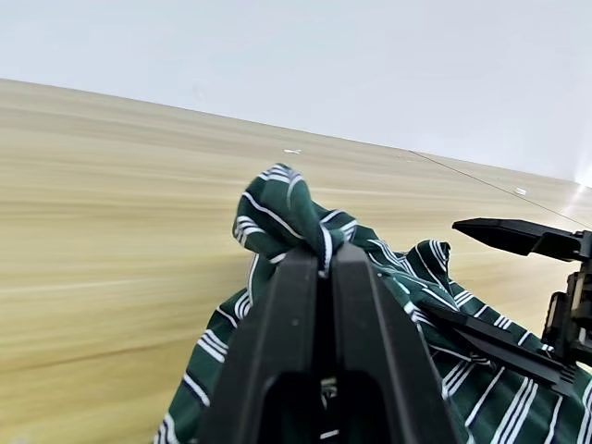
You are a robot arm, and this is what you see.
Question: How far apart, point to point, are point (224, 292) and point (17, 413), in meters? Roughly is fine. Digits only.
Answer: 0.11

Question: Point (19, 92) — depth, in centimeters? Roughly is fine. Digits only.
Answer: 41

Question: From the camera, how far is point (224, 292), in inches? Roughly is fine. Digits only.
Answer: 8

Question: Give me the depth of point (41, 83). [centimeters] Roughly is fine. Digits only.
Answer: 45

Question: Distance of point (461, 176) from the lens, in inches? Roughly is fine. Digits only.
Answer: 29

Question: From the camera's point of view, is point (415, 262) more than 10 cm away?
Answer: Yes

